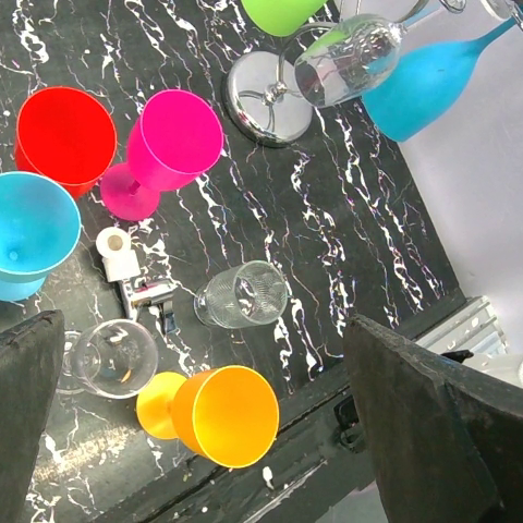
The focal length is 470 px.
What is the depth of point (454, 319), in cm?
78.3
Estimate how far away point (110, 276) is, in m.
0.520
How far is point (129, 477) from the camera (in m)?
0.508
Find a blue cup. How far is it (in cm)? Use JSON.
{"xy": [20, 215], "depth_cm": 40.8}
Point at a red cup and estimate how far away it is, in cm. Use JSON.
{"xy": [65, 128], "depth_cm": 42.4}
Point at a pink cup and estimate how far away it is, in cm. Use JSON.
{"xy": [178, 135], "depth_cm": 48.6}
